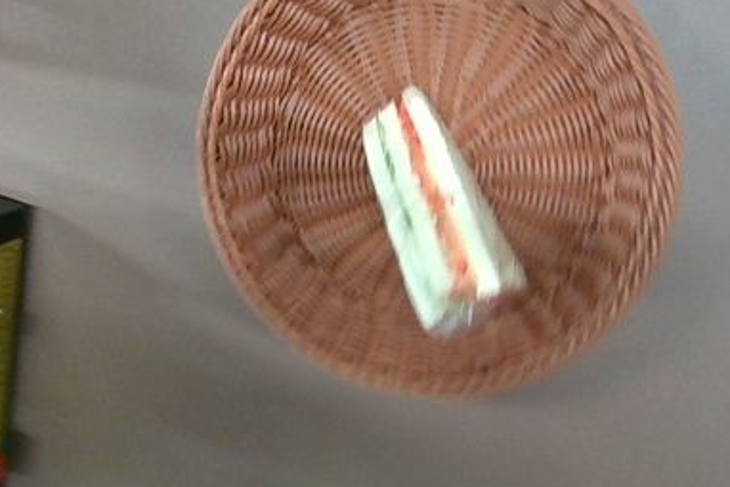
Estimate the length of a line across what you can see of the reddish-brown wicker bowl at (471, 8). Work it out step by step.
Actual size ≈ 28.9 cm
Edges: (199, 153), (679, 153)
Size in pixels = 679 - 199 = 480 px
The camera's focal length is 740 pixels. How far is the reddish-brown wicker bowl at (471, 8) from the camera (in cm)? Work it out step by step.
Distance from the camera = focal length × actual size / size in pixels = 740 × 28.9 / 480 = 44.6 cm
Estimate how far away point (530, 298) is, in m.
0.499
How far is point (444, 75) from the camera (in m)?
0.464
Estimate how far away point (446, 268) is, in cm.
40.2
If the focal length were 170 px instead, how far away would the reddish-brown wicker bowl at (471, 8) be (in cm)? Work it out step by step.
Distance from the camera = focal length × actual size / size in pixels = 170 × 28.9 / 480 = 10.2 cm
